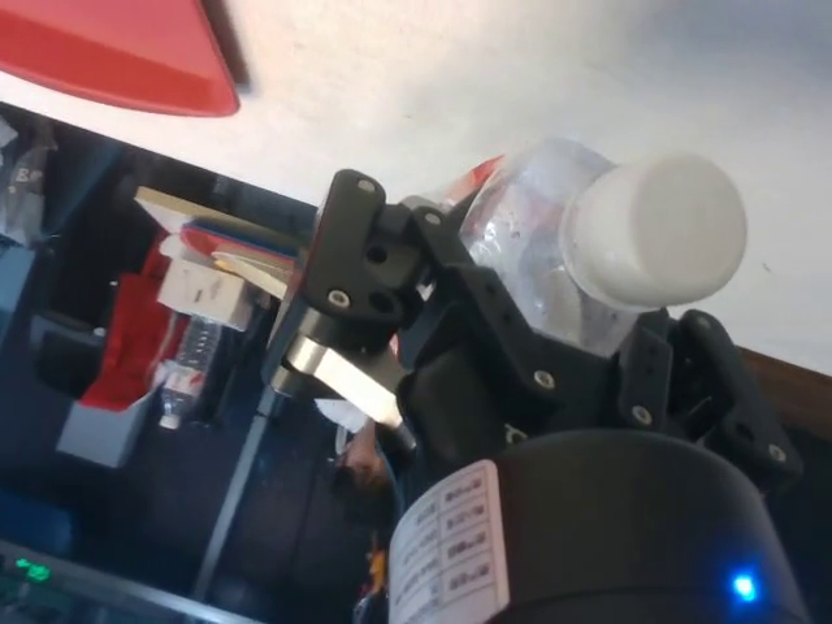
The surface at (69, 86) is 31 mm above the tabletop.
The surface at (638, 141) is 0 mm above the tabletop.
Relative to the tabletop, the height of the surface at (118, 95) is 27 mm.
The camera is 160 mm above the tabletop.
